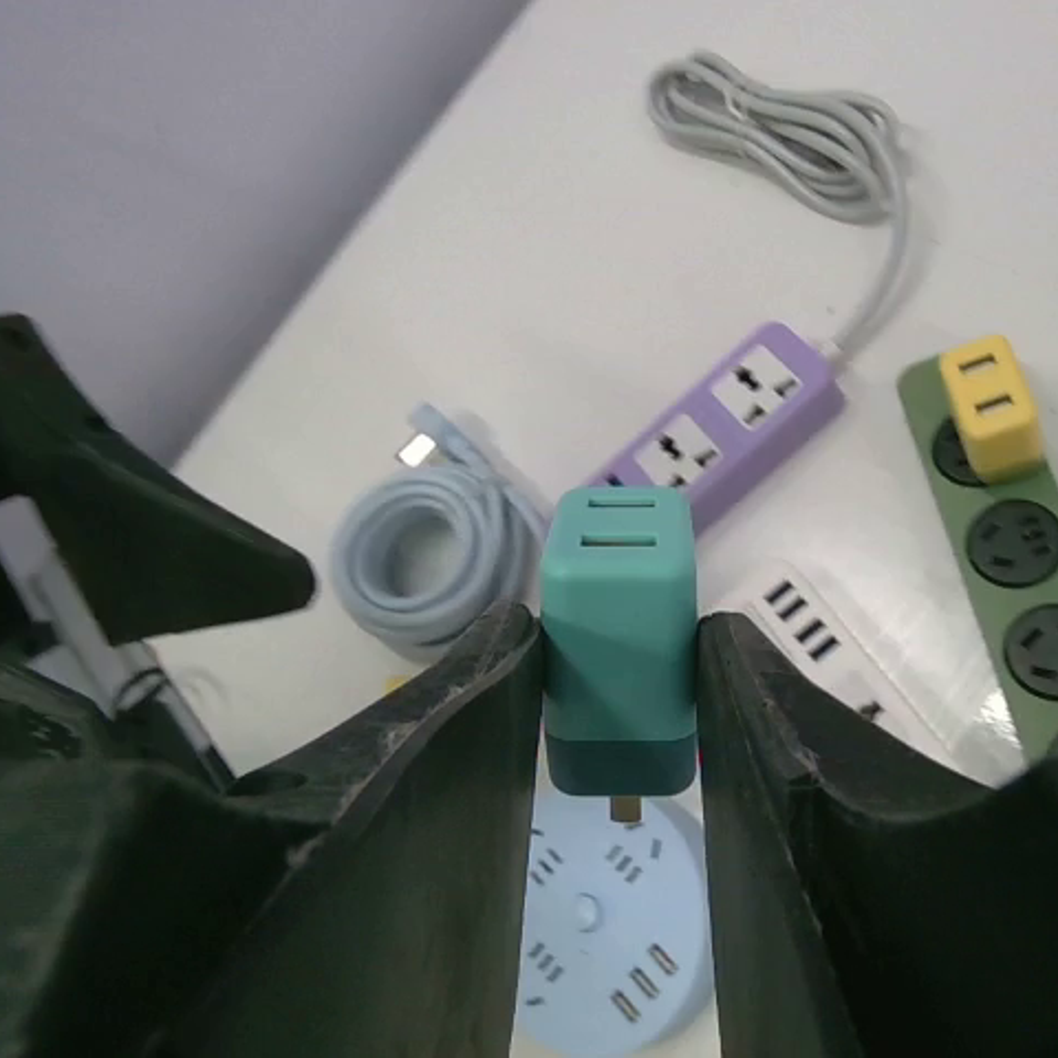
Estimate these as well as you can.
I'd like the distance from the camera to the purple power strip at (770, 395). 15.9 inches
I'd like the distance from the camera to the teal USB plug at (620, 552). 5.5 inches
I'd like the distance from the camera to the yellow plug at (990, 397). 12.2 inches
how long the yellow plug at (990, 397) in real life 2.1 inches
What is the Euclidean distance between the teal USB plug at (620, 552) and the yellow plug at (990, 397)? 8.7 inches
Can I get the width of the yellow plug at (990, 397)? 1.0 inches
